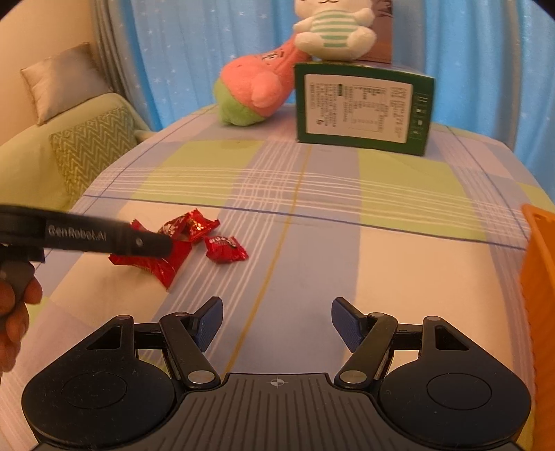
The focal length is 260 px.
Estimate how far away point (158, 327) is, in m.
0.083
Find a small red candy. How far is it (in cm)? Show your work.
Position in the image: (222, 249)
Edges: (207, 250), (243, 247)
Apparent span = √((243 - 207)² + (250 - 247)²) = 36 px
Physical span ≈ 3.2 cm
Distance from the camera = focal length × physical span / apparent span = 260 × 3.2 / 36 = 23.1 cm
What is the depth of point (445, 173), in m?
0.311
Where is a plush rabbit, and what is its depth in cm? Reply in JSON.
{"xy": [334, 32], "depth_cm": 27.9}
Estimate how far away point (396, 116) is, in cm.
31.8
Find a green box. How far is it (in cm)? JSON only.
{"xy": [357, 104], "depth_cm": 32.5}
